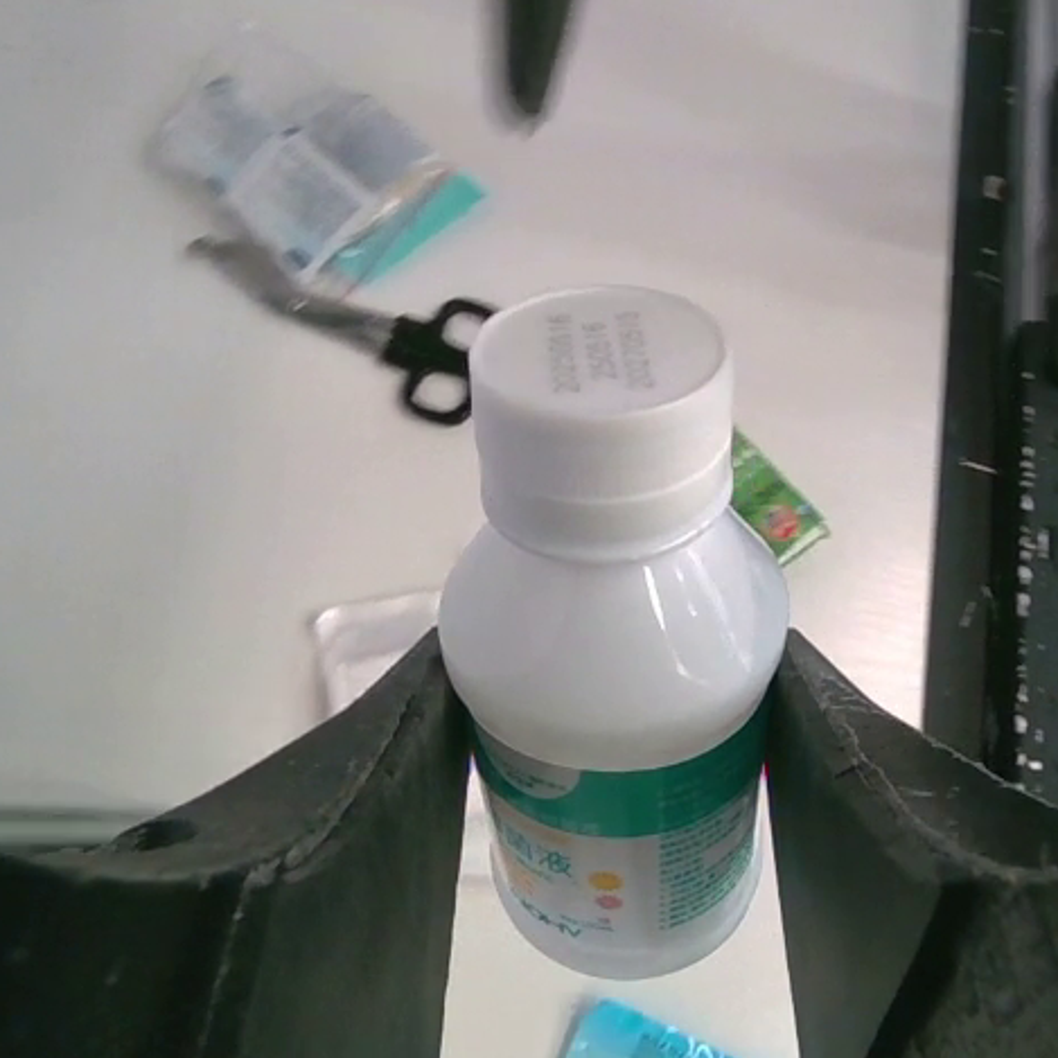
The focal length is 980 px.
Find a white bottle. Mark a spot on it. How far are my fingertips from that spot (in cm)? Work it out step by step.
Where the fingertips would meet: pixel (618, 649), depth: about 14.9 cm
White bottle: pixel (614, 607), depth: about 11.0 cm
Forward = object depth - fingertip depth = 11.0 - 14.9 = -3.9 cm
Right of the fingertips: about 0.0 cm
Down from the fingertips: about -0.9 cm
Total distance = sqrt(forward^2 + right^2 + down^2) = sqrt((-3.9)^2 + 0.0^2 + (-0.9)^2) = 4.0 cm
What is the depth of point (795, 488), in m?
0.409
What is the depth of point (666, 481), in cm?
10.3
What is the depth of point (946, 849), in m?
0.067
